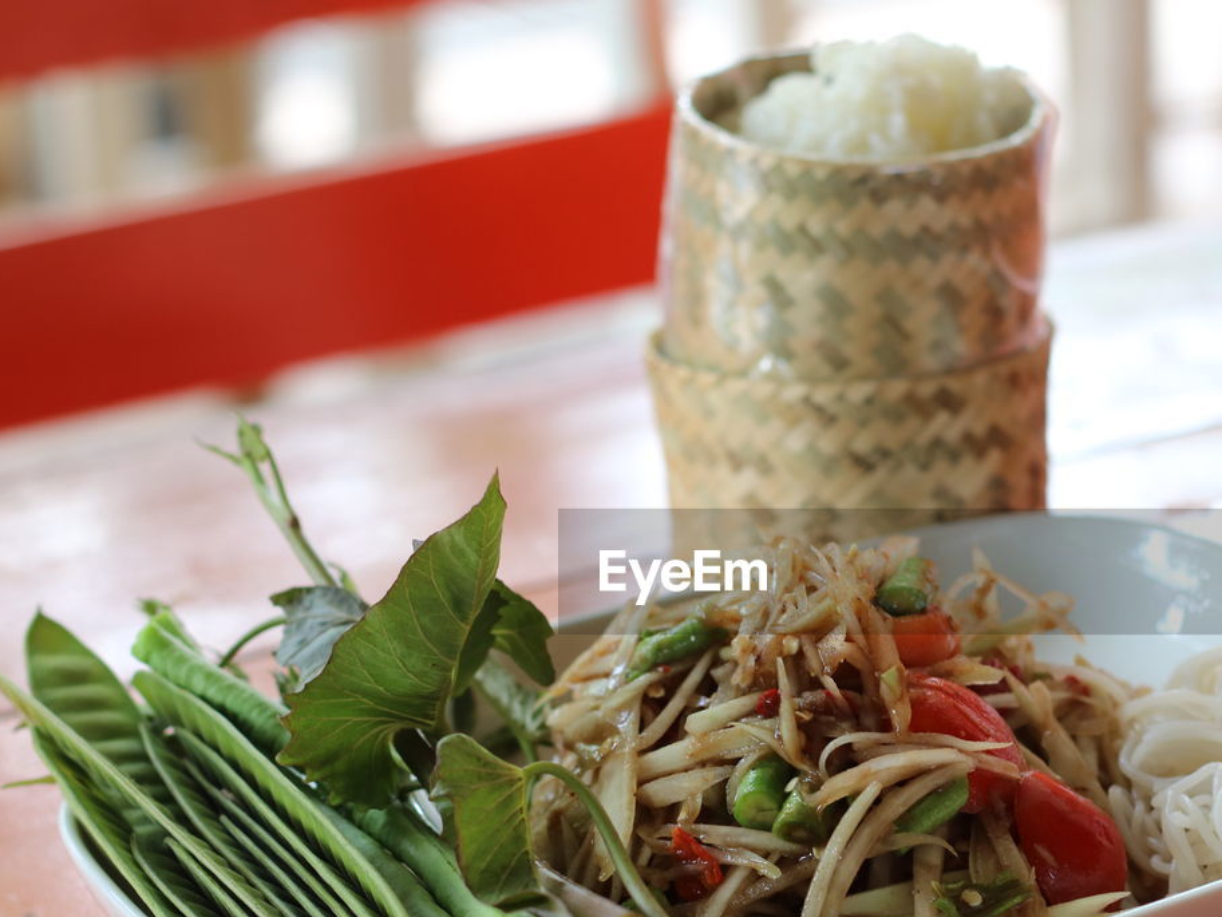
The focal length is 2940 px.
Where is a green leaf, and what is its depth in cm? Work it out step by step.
Position in the image: (396, 663)
Endpoints: (320, 782), (498, 481)
Size in pixels = sqrt((498 - 320)**2 + (782 - 481)**2) = 350 px
Physical size ~ 7.0 cm
Distance = focal length * physical size / size in pixels = 2940 * 7.0 / 350 = 58.8 cm
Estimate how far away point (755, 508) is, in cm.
74.7
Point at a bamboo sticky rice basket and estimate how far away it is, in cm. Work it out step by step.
Position in the image: (847, 324)
Endpoints: (722, 74), (948, 517)
Size in pixels = sqrt((948 - 722)**2 + (517 - 74)**2) = 497 px
Physical size ~ 12.4 cm
Distance = focal length * physical size / size in pixels = 2940 * 12.4 / 497 = 73.4 cm
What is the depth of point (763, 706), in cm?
60.0
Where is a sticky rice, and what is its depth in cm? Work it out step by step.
Position in the image: (886, 102)
Endpoints: (742, 111), (1027, 95)
Size in pixels = sqrt((1027 - 742)**2 + (111 - 95)**2) = 285 px
Physical size ~ 7.1 cm
Distance = focal length * physical size / size in pixels = 2940 * 7.1 / 285 = 73.2 cm
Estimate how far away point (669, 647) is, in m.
0.613
